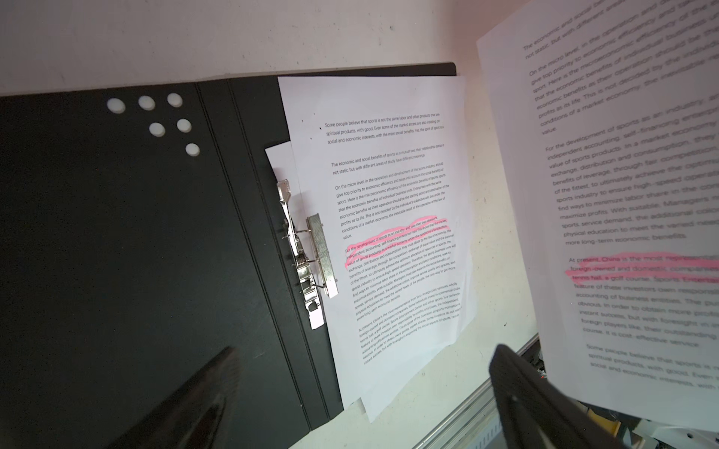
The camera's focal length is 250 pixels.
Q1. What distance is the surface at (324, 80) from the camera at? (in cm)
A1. 20.7 centimeters

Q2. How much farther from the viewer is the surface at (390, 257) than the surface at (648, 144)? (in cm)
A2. 12.1 centimeters

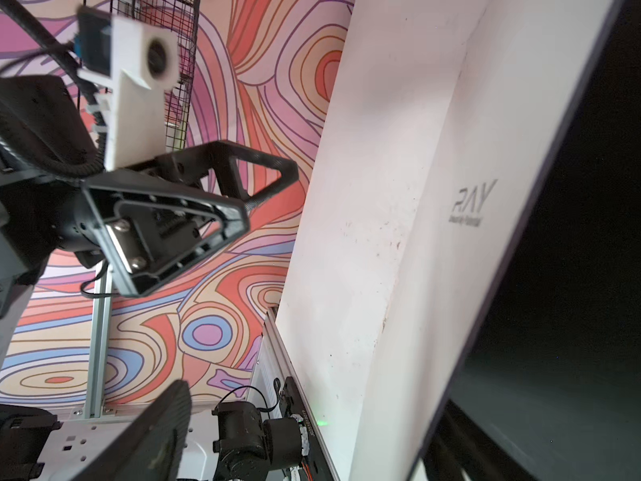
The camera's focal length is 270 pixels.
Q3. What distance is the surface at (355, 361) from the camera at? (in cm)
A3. 35.9 centimeters

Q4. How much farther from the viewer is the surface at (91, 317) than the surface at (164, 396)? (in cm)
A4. 45.4 centimeters

